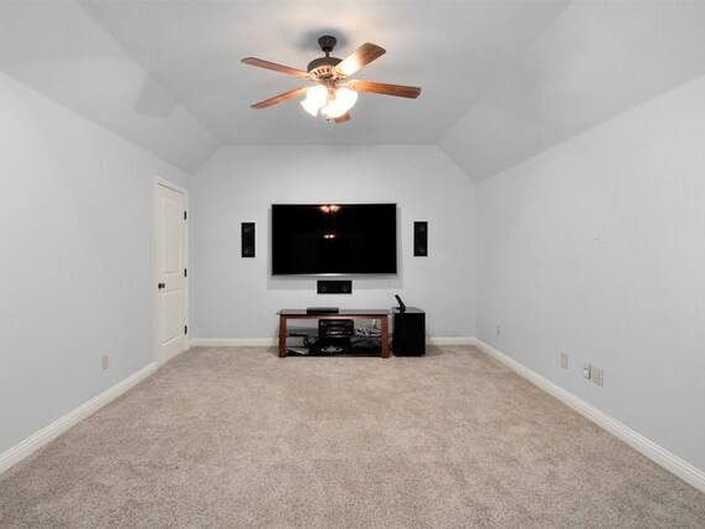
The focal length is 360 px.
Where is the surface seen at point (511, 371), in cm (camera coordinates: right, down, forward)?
(163, 110, 375)

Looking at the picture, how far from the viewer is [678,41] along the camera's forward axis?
185 cm

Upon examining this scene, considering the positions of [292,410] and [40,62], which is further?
[292,410]

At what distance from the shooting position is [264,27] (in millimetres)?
2255

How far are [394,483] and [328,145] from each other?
394 cm

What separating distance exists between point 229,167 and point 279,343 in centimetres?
240

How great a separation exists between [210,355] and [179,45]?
3213 mm

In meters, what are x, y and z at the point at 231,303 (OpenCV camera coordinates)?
(-1.61, 0.52, 4.66)

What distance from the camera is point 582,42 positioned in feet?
7.22

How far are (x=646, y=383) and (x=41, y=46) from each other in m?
4.09

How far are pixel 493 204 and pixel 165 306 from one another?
13.1 ft

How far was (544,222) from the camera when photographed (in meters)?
3.32

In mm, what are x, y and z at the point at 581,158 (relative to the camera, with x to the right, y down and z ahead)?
(1727, -804, 2787)

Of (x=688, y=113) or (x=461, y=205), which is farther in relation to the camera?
(x=461, y=205)

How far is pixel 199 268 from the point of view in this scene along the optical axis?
15.2ft

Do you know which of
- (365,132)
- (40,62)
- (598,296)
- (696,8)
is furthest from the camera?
(365,132)

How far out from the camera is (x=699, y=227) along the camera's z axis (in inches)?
76.3

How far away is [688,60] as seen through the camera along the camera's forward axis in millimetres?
1888

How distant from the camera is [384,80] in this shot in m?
3.02

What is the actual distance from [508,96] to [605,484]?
2808mm

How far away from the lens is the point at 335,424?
2534 millimetres

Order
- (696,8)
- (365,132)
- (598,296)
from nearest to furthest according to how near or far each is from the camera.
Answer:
(696,8), (598,296), (365,132)
